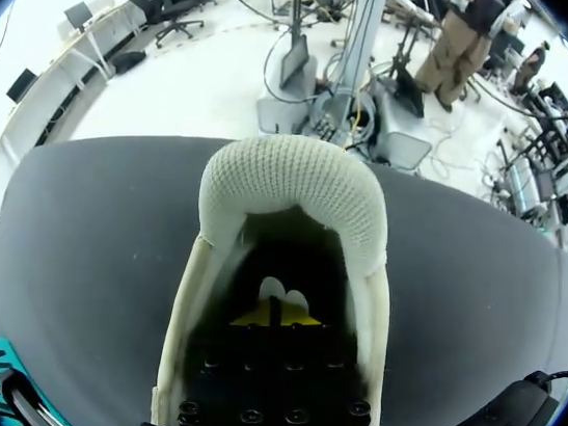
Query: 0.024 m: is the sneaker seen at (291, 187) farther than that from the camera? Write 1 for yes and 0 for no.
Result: 1
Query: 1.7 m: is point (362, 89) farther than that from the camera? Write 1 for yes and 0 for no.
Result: 0
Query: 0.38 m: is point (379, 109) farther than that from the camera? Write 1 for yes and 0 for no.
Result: 1
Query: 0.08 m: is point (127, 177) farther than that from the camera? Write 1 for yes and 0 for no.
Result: 1
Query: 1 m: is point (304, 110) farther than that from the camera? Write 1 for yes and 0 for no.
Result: 0
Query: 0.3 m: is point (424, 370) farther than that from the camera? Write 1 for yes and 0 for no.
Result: 0
